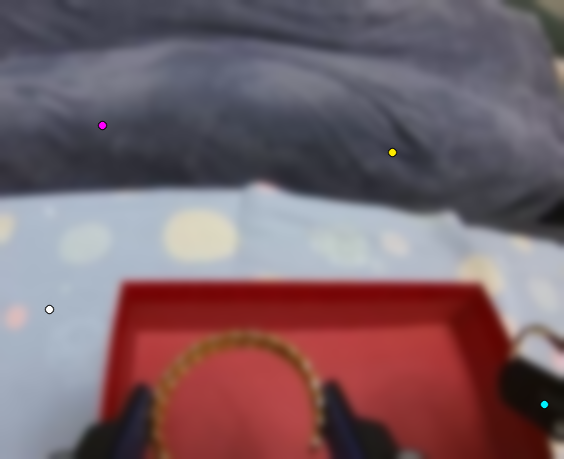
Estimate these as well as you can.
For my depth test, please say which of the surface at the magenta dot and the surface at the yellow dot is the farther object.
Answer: the surface at the yellow dot
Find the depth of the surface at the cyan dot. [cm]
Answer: roughly 9.0 centimetres
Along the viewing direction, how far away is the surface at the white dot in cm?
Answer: roughly 22.0 centimetres
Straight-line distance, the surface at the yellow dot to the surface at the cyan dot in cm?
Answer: roughly 75.9 centimetres
